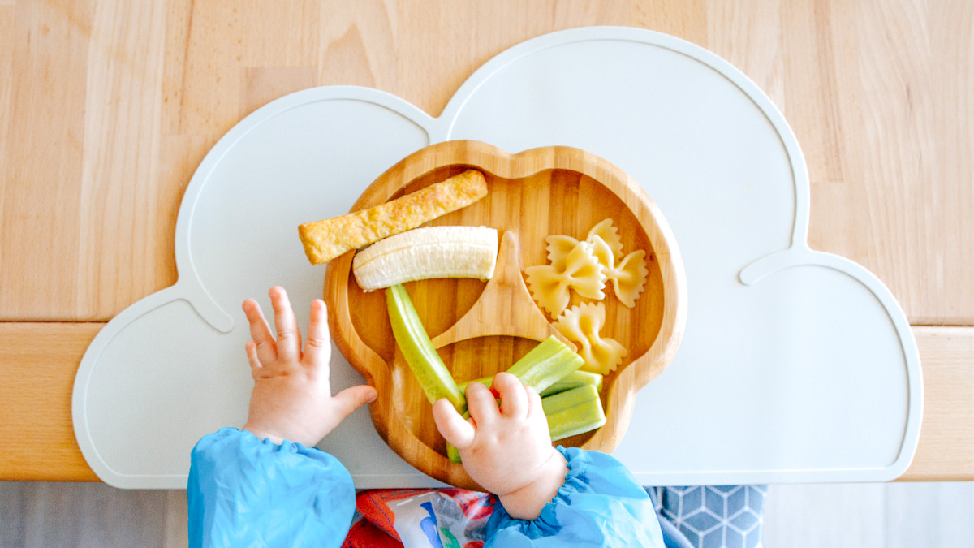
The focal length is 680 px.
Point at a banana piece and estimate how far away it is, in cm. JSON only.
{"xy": [428, 256], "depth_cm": 37.0}
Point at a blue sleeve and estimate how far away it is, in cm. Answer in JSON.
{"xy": [585, 510], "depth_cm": 33.5}
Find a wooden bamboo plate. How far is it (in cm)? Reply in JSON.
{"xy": [502, 301], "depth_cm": 38.0}
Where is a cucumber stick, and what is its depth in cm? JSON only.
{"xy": [420, 350], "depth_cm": 36.7}
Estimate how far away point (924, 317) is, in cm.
43.2
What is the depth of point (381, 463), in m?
0.40
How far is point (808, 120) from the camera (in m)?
0.44
